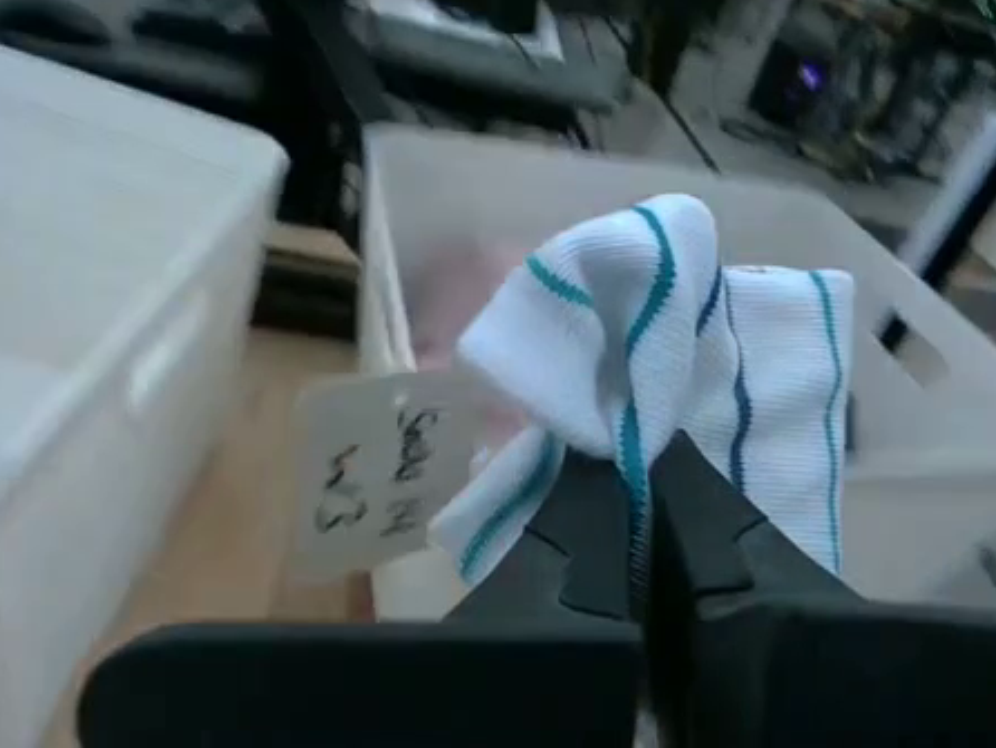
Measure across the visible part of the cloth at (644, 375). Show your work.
True size ≈ 5.0 cm
Endpoints: (634, 583), (653, 199)
Size in pixels = √((653 − 634)² + (583 − 199)²) = 384 px
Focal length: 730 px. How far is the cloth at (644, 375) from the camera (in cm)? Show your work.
Depth = focal length × true size / size in pixels = 730 × 5.0 / 384 = 9.5 cm
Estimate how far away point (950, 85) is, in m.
4.02
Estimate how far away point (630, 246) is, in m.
0.09
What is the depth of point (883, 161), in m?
3.92
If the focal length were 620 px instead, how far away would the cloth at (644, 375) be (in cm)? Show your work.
Depth = focal length × true size / size in pixels = 620 × 5.0 / 384 = 8.1 cm
